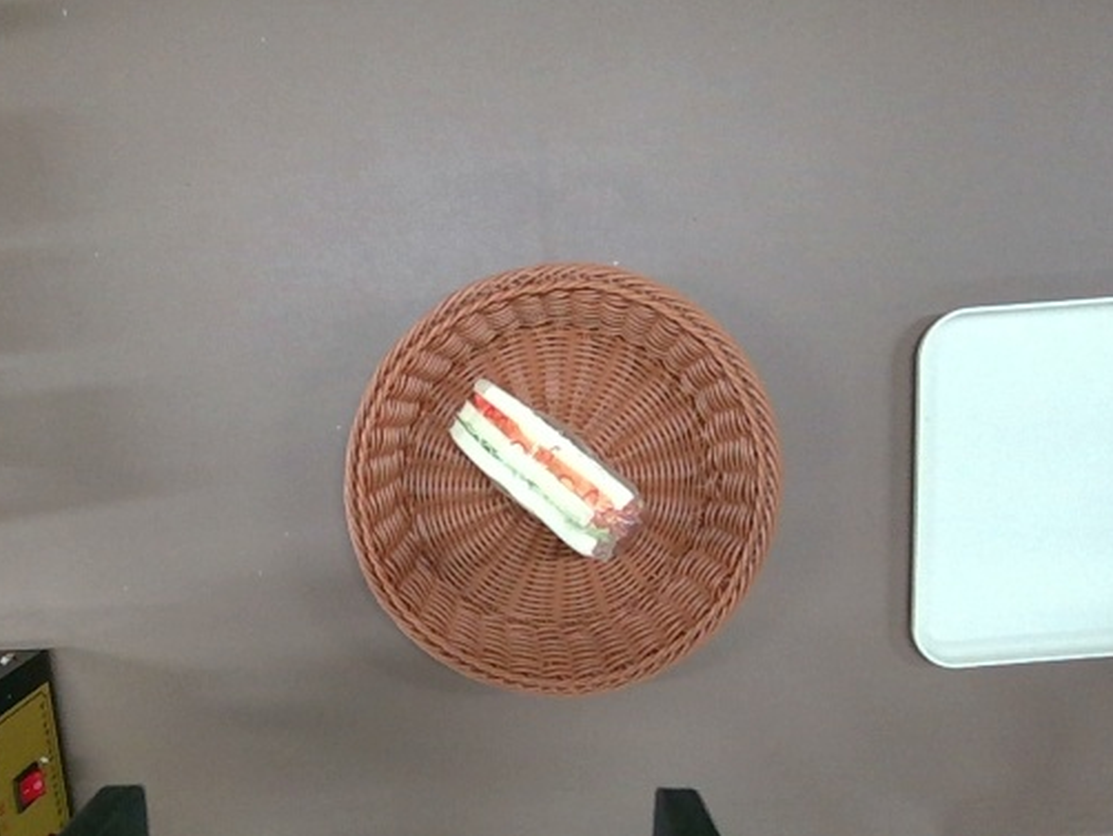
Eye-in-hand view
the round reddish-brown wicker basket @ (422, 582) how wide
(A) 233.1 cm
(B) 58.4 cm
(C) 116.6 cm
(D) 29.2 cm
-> (D)
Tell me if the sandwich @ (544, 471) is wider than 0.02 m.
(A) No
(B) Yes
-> (B)
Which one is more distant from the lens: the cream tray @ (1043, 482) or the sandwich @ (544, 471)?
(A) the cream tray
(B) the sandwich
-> (A)
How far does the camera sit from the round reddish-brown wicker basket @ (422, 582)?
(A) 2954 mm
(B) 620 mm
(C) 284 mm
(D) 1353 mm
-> (B)
